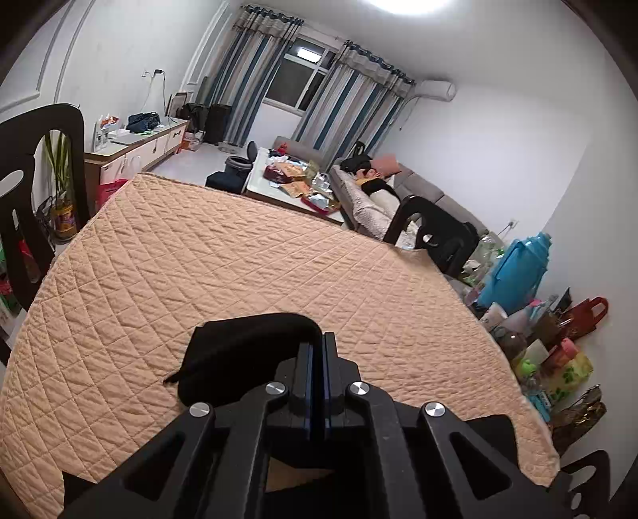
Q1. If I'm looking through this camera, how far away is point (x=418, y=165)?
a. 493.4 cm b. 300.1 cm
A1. b

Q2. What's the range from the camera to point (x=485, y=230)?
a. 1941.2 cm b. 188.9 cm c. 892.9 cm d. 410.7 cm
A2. b

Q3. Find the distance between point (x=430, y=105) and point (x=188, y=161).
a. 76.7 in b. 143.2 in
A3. b

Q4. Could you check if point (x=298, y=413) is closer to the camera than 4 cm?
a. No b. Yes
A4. a

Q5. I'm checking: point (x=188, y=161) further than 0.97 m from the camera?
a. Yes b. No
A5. a

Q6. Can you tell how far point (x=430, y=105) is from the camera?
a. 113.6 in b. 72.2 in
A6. a

